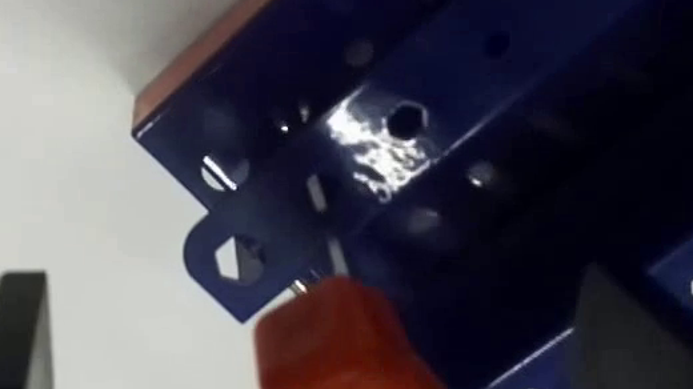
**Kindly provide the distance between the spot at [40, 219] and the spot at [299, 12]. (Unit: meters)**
0.093 m

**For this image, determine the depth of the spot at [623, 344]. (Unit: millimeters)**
155 mm

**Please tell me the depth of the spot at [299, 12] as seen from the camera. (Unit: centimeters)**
20.0 cm

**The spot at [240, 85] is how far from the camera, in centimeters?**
20.3 cm

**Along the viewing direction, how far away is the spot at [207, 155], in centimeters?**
20.7 cm

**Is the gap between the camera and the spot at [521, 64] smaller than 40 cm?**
yes

